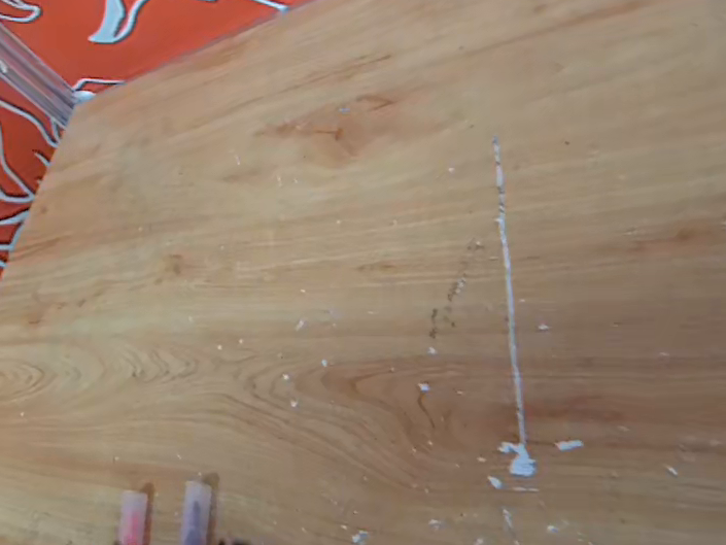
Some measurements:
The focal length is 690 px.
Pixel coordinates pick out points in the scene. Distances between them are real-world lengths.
1. how far away is the point at (x=209, y=444) from the point at (x=646, y=358)
Use a full sentence.
A string stretched from the point at (x=646, y=358) to the point at (x=209, y=444) would measure 24.0 centimeters.
2. how far away is the point at (x=523, y=344) from the point at (x=392, y=542)
Use a full sentence.
A string stretched from the point at (x=392, y=542) to the point at (x=523, y=344) would measure 10.7 centimeters.
3. how far away is the point at (x=637, y=484) from the point at (x=76, y=530)
Use a full sentence.
A string stretched from the point at (x=76, y=530) to the point at (x=637, y=484) would measure 33.8 centimeters.
